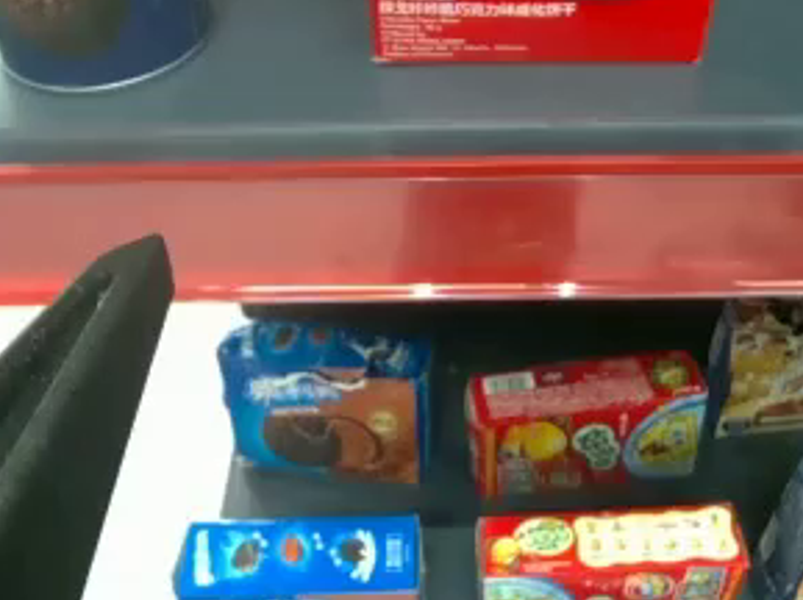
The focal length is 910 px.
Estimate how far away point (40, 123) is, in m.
0.265
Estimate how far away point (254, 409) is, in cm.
62.5
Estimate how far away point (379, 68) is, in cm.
27.7
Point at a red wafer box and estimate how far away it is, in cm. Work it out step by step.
Position in the image: (593, 570)
Edge pixels: (483, 581), (749, 565)
Span in the image = sqrt((749 - 483)**2 + (581 - 565)**2) = 266 px
Physical span ~ 15.3 cm
Distance = focal length * physical span / span in the image = 910 * 15.3 / 266 = 52.3 cm
